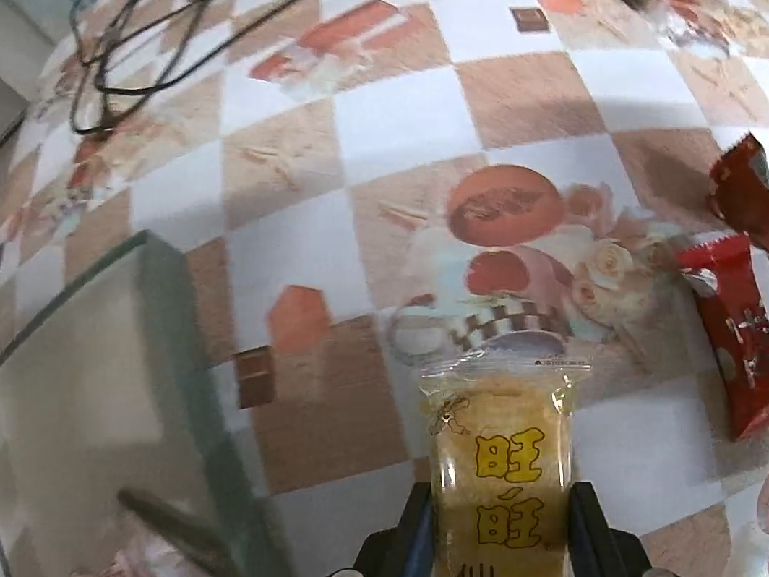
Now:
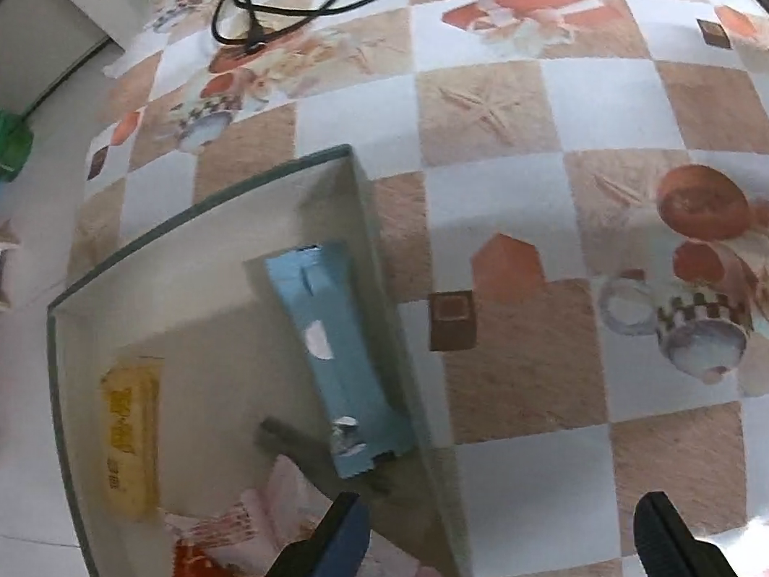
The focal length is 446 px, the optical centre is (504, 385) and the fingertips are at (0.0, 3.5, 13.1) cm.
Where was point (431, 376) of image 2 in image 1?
[243, 432]
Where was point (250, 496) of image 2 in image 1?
[121, 555]
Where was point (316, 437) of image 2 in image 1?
[164, 497]
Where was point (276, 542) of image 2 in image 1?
out of view
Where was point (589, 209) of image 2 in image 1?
[373, 241]
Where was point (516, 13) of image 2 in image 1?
[317, 51]
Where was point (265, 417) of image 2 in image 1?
[128, 481]
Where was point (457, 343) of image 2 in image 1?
[260, 398]
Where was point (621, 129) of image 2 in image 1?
[411, 148]
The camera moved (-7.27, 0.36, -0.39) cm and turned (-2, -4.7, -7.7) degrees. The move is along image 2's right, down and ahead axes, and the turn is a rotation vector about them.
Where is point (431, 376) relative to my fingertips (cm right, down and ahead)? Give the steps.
In image 1: (243, 432)
Lens distortion: too large to triangulate
Depth ~ 18.8 cm
Right of the camera = (x - centre x) * depth / focal length = (431 - 504) * 18.8 / 446 = -3.1 cm
Down from the camera = (y - centre y) * depth / focal length = (376 - 385) * 18.8 / 446 = -0.4 cm
From the fingertips = (right, down, depth) - fingertips = (-3.1, -0.4, 18.8) - (0.0, 3.5, 13.1) = (-3.1, -3.9, 5.7) cm
Would the fingertips close on that exact spot? no
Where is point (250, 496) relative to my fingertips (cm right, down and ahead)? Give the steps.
In image 1: (121, 555)
Lens distortion: too large to triangulate
Depth ~ 16.8 cm
Right of the camera ~ -11.1 cm
Down from the camera ~ 4.8 cm
From the fingertips = (right, down, depth) - fingertips = (-11.1, 4.8, 16.8) - (0.0, 3.5, 13.1) = (-11.1, 1.3, 3.7) cm
Would the fingertips close on that exact spot? no
